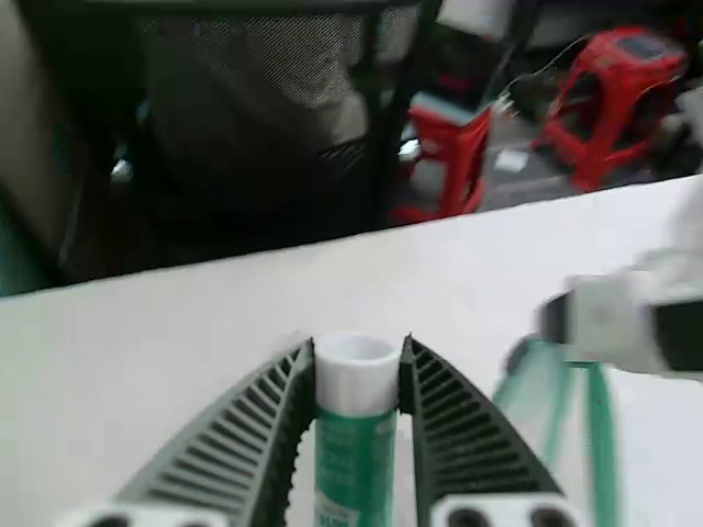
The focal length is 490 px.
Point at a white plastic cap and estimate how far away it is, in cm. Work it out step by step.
Pixel: (357, 387)
Edges: (315, 374), (398, 374)
Apparent size = 398 - 315 = 83 px
Actual size ≈ 2.0 cm
Distance from the camera = focal length · actual size / apparent size = 490 · 2.0 / 83 = 11.8 cm
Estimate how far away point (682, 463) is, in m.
0.415
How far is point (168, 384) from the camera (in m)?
0.469
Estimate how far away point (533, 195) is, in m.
1.830
